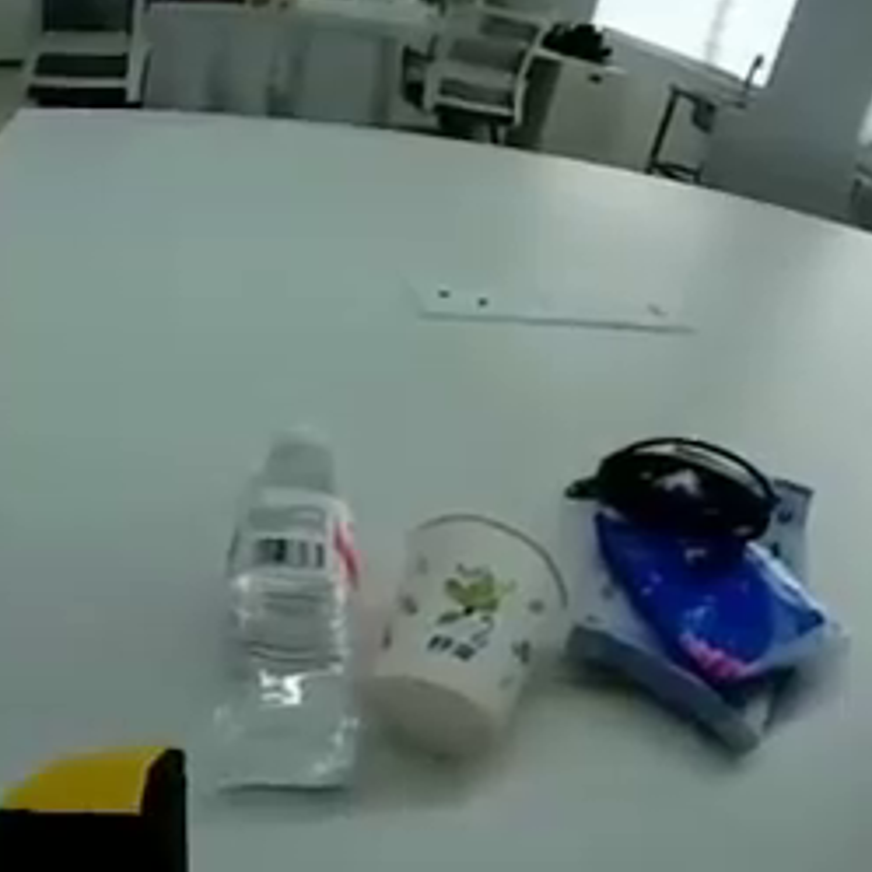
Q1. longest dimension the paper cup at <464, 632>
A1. 0.096 m

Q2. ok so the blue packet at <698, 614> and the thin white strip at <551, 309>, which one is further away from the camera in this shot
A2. the thin white strip

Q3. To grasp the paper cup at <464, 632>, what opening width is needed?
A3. 0.059 m

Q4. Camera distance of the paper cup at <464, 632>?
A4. 0.262 m

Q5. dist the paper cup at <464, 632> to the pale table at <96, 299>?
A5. 0.393 m

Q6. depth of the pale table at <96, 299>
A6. 0.462 m

